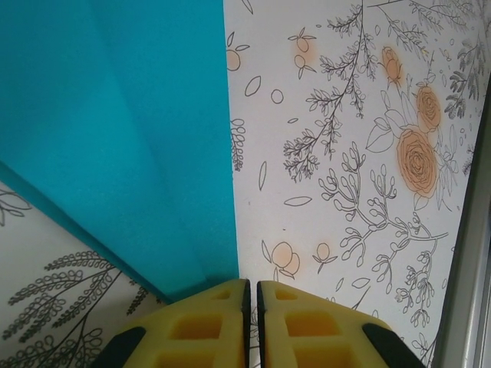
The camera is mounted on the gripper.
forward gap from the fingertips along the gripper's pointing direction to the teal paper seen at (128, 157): 0.8 cm
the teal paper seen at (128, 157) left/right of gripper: left
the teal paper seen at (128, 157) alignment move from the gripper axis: left by 3.5 cm; up by 4.2 cm
